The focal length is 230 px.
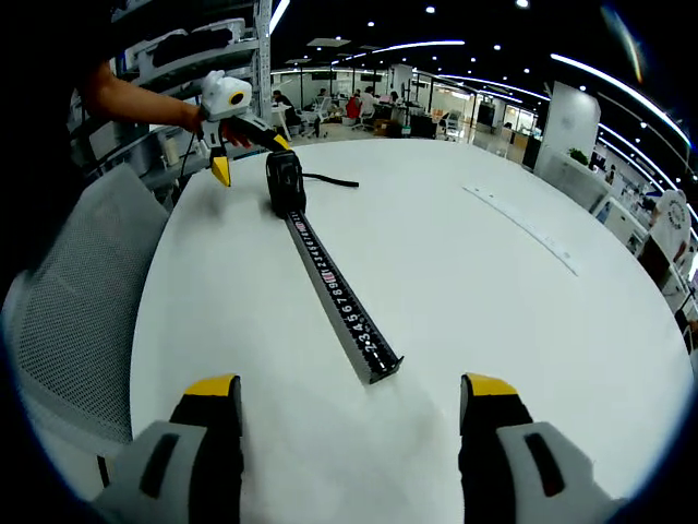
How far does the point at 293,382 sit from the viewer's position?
150mm

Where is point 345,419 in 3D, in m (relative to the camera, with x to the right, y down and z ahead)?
(-0.005, 0.101, 0.132)

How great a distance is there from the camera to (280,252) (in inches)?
10.03

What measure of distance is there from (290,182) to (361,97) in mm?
5397

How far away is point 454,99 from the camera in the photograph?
15.125 feet

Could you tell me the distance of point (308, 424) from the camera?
129 mm

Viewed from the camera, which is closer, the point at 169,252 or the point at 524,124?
the point at 169,252

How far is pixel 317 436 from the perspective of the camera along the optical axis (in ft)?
0.402

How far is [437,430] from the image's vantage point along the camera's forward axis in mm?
124

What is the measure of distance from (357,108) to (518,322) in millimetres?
5590

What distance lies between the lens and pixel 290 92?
14.997 feet

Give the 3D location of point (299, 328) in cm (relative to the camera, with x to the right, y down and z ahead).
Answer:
(-4.4, 4.9, 18.6)

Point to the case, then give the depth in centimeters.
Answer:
[284, 179], 27.7 centimeters

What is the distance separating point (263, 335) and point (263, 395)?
5.3cm

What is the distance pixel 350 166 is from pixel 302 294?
0.366m

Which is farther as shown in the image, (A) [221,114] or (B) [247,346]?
(A) [221,114]

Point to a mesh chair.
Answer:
[75,295]

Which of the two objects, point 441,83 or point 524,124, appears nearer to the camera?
point 524,124

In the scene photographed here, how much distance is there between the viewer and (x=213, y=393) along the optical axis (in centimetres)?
7.5
